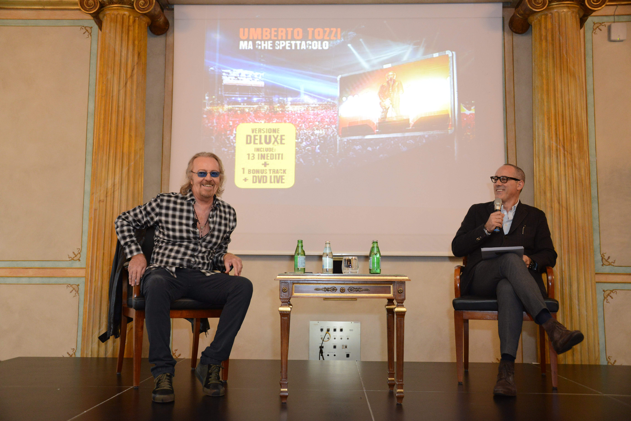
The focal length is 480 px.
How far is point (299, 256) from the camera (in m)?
2.648
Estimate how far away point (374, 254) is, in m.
2.666
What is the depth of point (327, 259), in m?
2.543
